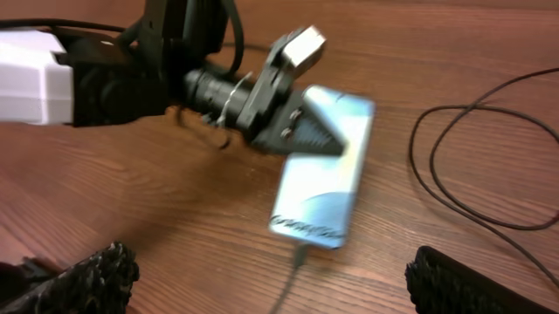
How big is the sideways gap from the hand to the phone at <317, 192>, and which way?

40 millimeters to the right.

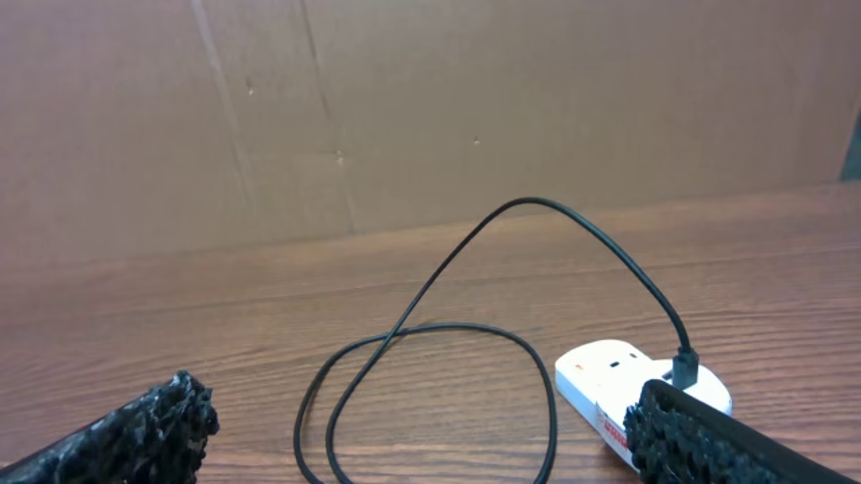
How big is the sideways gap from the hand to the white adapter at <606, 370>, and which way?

123 millimeters to the right.

